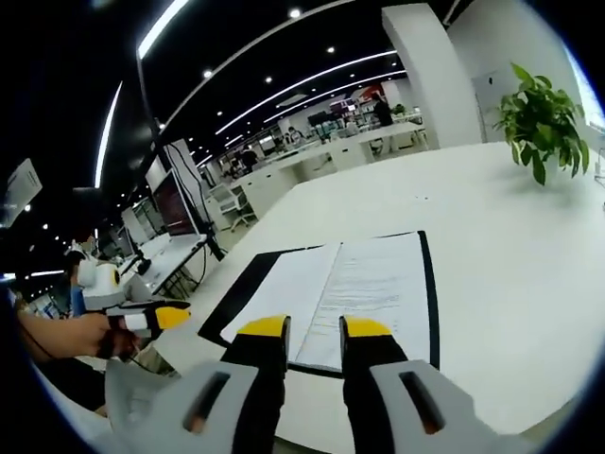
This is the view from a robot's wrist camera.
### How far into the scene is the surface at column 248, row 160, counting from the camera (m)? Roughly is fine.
Approximately 4.78 m.

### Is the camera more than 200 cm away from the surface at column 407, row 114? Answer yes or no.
yes

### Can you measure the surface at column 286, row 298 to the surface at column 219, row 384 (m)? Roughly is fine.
0.35 m or so.

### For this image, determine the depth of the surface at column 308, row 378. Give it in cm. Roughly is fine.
Roughly 23 cm.

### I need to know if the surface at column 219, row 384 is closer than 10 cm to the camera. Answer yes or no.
yes

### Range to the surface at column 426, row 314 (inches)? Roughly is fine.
Approximately 9 in.

